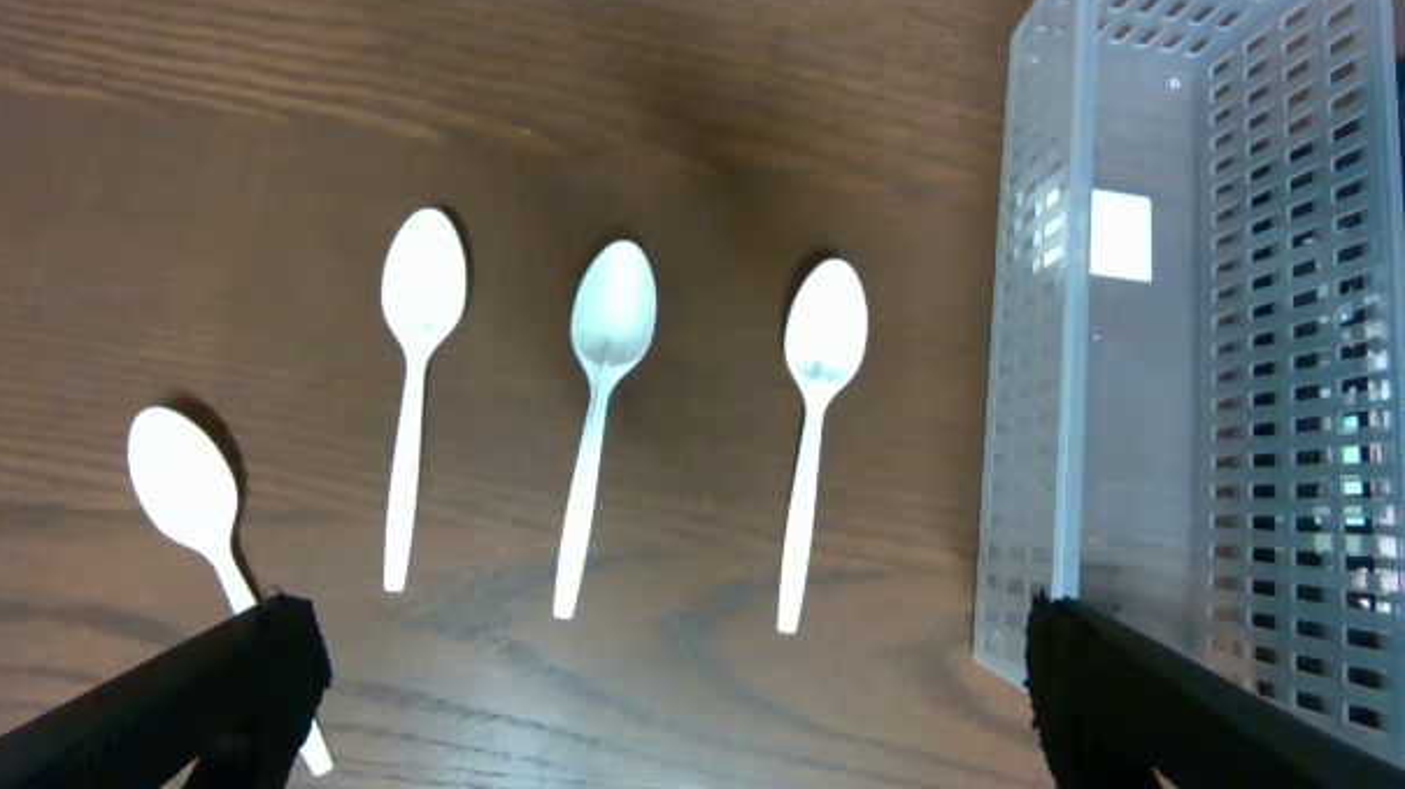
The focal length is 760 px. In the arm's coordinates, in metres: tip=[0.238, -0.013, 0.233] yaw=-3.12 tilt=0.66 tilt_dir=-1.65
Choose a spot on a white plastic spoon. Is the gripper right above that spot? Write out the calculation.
White plastic spoon: at (829, 310)
Spot straight below the gripper: (620, 557)
Gap right in the picture ≈ 0.093 m
Gap up in the picture ≈ 0.111 m
Picture right, in the arm's axes = (cos(yaw), sin(yaw)) = (cos(-3.12), sin(-3.12)) = (-1.000, -0.022)
Picture up, in the arm's axes = (-sin(yaw), cos(yaw)) = (0.022, -1.000)
Move = gap right × picture right + gap up × picture up = 0.093 × (-1.000, -0.022) + 0.111 × (0.022, -1.000) = (-0.091, -0.113) m
Goal = tip + move = (0.238, -0.013) + (-0.091, -0.113) = (0.147, -0.126) m
Length of the move = √((-0.091)² + (-0.113)²) = 0.145 m
Lined up (within 0.02 m)? 0.145 ≥ 0.02, so no
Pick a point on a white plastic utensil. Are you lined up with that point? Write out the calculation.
White plastic utensil: at (617, 289)
Spot straight below the gripper: (620, 557)
Gap right in the picture ≈ -0.003 m
Gap up in the picture ≈ 0.117 m
Picture right, in the arm's axes = (cos(yaw), sin(yaw)) = (cos(-3.12), sin(-3.12)) = (-1.000, -0.022)
Picture up, in the arm's axes = (-sin(yaw), cos(yaw)) = (0.022, -1.000)
Move = gap right × picture right + gap up × picture up = -0.003 × (-1.000, -0.022) + 0.117 × (0.022, -1.000) = (0.006, -0.117) m
Goal = tip + move = (0.238, -0.013) + (0.006, -0.117) = (0.244, -0.130) m
Length of the move = √(0.006² + (-0.117)²) = 0.117 m
Lined up (within 0.02 m)? 0.117 ≥ 0.02, so no
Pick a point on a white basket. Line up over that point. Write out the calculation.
White basket: at (1189, 487)
Spot straight below the gripper: (620, 557)
Gap right in the picture ≈ 0.268 m
Gap up in the picture ≈ 0.032 m
Picture right, in the arm's axes = (cos(yaw), sin(yaw)) = (cos(-3.12), sin(-3.12)) = (-1.000, -0.022)
Picture up, in the arm's axes = (-sin(yaw), cos(yaw)) = (0.022, -1.000)
Move = gap right × picture right + gap up × picture up = 0.268 × (-1.000, -0.022) + 0.032 × (0.022, -1.000) = (-0.267, -0.038) m
Goal = tip + move = (0.238, -0.013) + (-0.267, -0.038) = (-0.029, -0.051) m
Length of the move = √((-0.267)² + (-0.038)²) = 0.270 m
Lined up before moving (within 0.02 m)? 0.270 ≥ 0.02, so no
